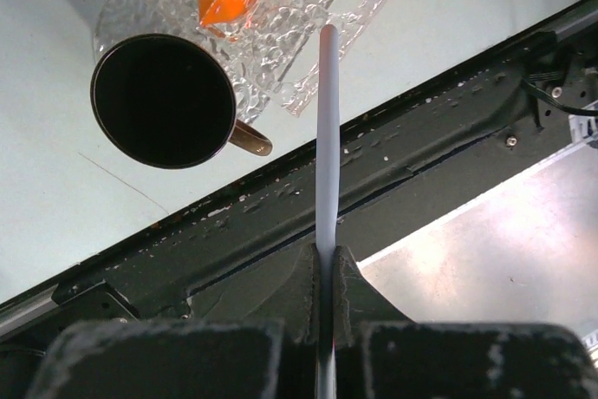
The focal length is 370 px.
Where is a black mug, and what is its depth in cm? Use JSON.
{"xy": [162, 93], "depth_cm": 23.9}
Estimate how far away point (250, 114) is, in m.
0.286
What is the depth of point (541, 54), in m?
0.329
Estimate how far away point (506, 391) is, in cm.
3.0
